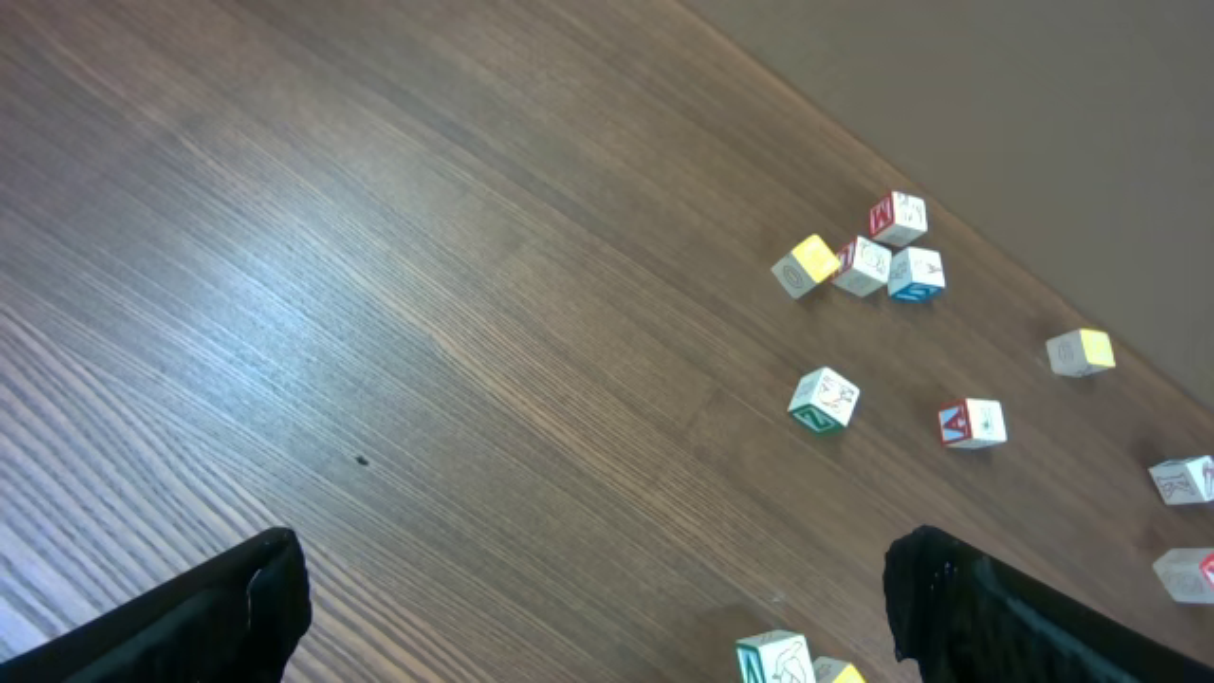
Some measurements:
how wide the green-marked cube seen at (827,395) is?
Answer: Approx. 37 mm
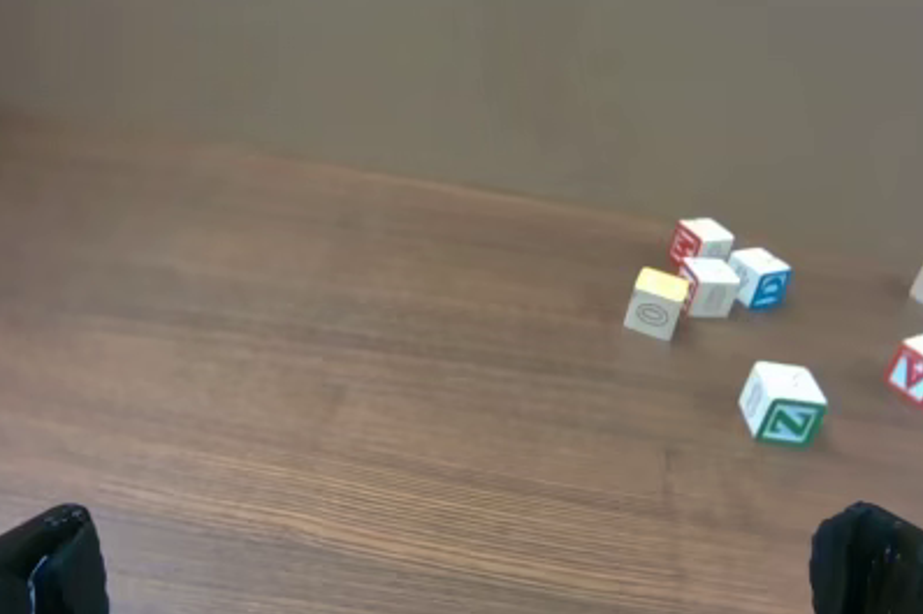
how wide the pale cube seen at (782,401) is?
Answer: Approx. 42 mm
